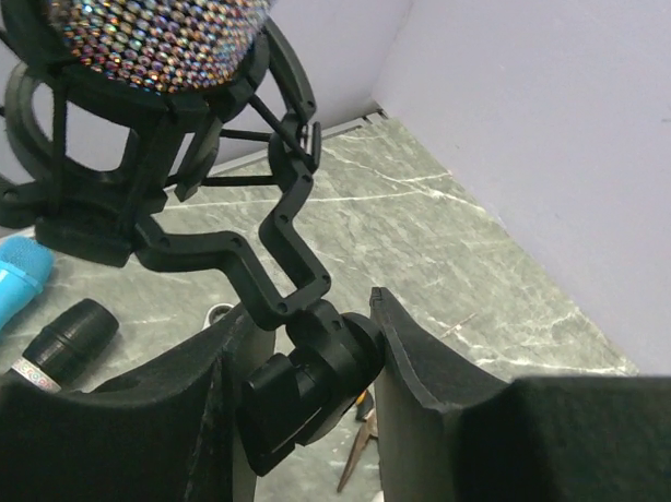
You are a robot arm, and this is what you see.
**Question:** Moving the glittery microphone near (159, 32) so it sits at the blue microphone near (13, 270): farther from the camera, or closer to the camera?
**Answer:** Farther.

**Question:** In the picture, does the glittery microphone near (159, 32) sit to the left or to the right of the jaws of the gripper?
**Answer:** Left.

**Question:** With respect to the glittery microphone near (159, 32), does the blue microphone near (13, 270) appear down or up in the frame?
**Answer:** Down.

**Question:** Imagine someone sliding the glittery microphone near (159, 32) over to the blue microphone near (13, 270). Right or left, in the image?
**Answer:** Left.

